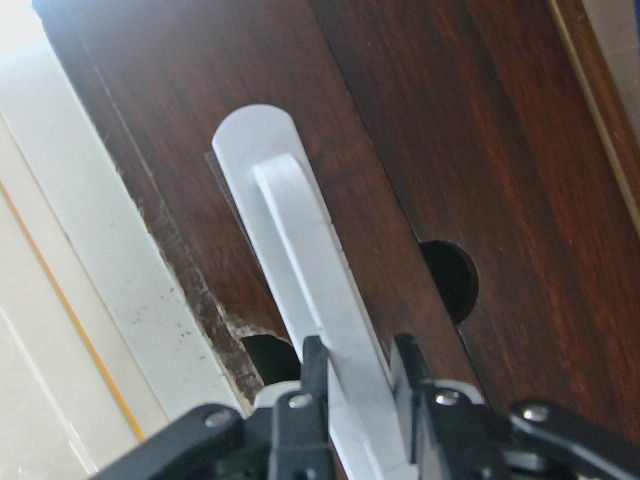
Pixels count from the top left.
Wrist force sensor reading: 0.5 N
Estimate depth: pixel [397, 110]. Reply in plain English.
Along the camera's viewing axis, pixel [397, 110] is 19.2cm out.
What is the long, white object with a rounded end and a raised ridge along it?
A white handle
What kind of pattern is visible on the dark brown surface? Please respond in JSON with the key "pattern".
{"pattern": "wood grain"}
What is the distance between the camera and pixel [436, 179]? Reply in plain English.
The range from the camera to pixel [436, 179] is 19.6cm.
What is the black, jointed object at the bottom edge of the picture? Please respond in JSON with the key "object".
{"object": "gripper"}
which one is more distant pixel [340, 112] or the white handle at [300, 251]
Reply in plain English.
Looking at pixel [340, 112] and the white handle at [300, 251], the one further back is pixel [340, 112].
Tell me the distance from the camera to pixel [88, 65]. Reply in plain English.
The distance from the camera to pixel [88, 65] is 17.0cm.
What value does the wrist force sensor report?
The wrist force sensor reports 0.5 N.
